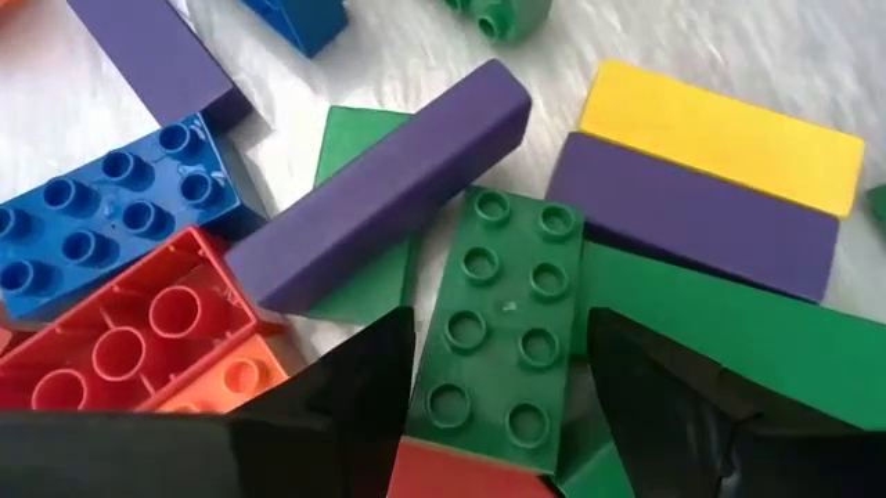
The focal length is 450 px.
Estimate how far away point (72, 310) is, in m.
0.108
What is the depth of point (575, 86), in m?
0.143
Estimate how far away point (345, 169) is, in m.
0.099
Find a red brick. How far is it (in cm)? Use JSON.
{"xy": [132, 332], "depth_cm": 11.0}
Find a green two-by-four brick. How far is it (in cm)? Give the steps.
Location: (505, 263)
Edge pixels: (478, 454), (535, 200)
Span in pixels = sqrt((535 - 478)^2 + (454 - 200)^2) = 260 px
True span: about 6.1 cm
Distance from the camera = focal length * true span / span in pixels = 450 * 6.1 / 260 = 10.6 cm
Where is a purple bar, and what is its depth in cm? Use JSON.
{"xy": [381, 194], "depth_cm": 9.9}
